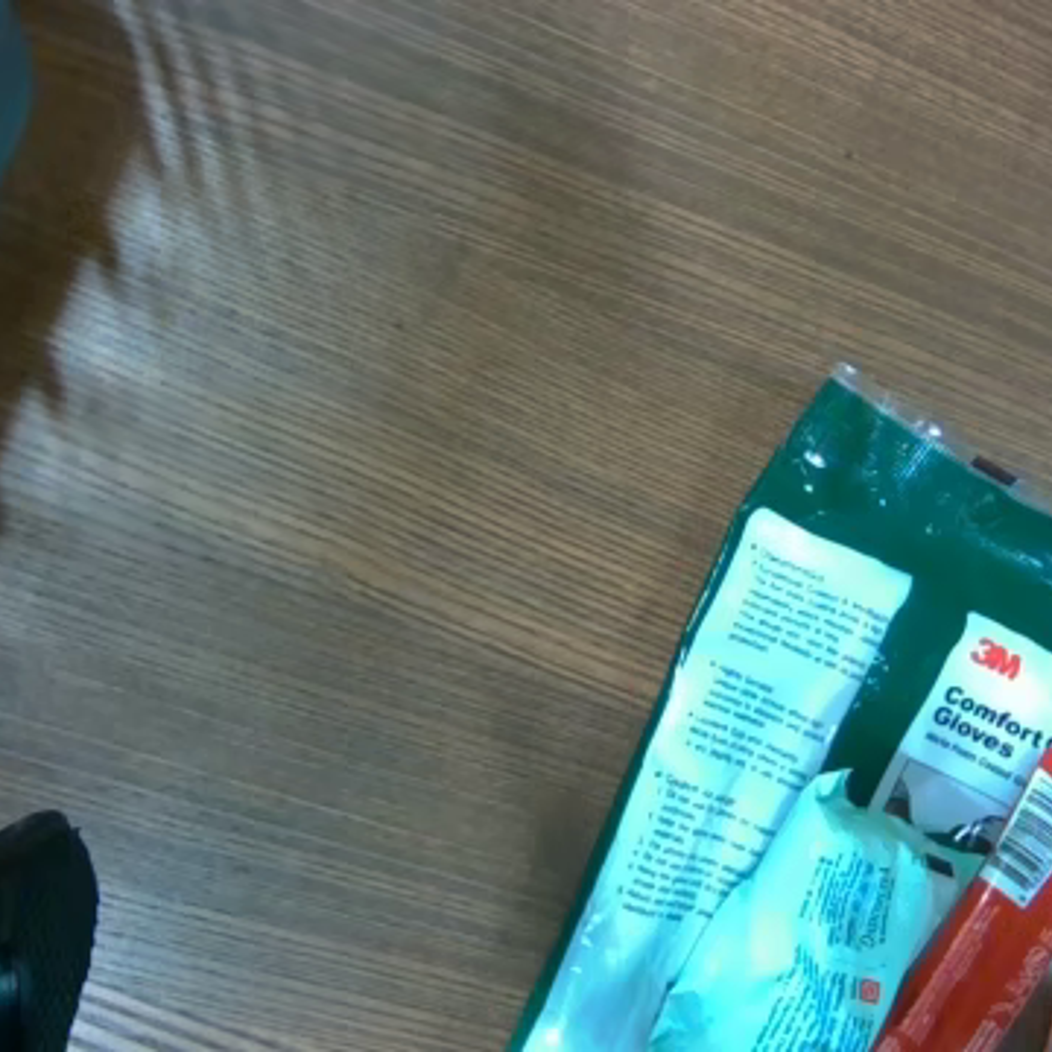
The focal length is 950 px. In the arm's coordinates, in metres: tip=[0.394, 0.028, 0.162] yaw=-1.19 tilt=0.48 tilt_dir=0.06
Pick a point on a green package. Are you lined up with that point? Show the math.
Green package: pixel (924, 623)
Going straight down, the gripper lands at: (526, 646)
Gap right in the picture ≈ 0.113 m
Gap up in the picture ≈ 0.007 m
Picture right, in the arm's axes = (cos(yaw), sin(yaw)) = (cos(-1.19), sin(-1.19)) = (0.372, -0.928)
Picture up, in the arm's axes = (-sin(yaw), cos(yaw)) = (0.928, 0.372)
Move = gap right · picture right + gap up · picture up = 0.113 · (0.372, -0.928) + 0.007 · (0.928, 0.372) = (0.049, -0.102) m
New position = tip + move = (0.394, 0.028) + (0.049, -0.102) = (0.443, -0.074) m
Distance to move = √(0.049² + (-0.102)²) = 0.113 m
Lined up (within 0.02 m)? 0.113 ≥ 0.02, so no
